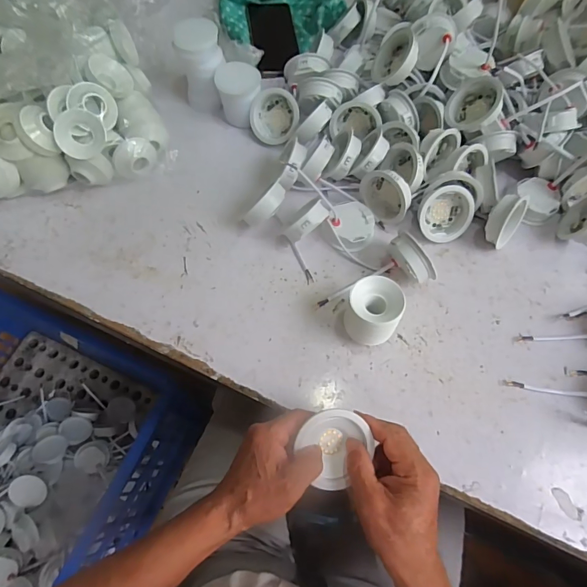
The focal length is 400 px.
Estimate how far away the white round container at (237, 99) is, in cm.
58.8
